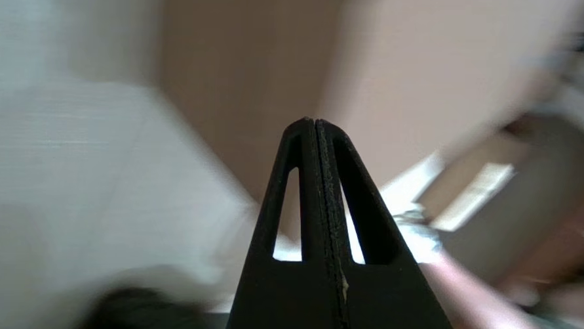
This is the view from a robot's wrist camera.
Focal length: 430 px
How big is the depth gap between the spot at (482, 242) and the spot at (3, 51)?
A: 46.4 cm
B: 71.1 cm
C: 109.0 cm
B

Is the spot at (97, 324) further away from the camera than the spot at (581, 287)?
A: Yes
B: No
B

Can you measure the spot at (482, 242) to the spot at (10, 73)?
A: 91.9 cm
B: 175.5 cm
A

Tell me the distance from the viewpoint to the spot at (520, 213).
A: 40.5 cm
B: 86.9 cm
B

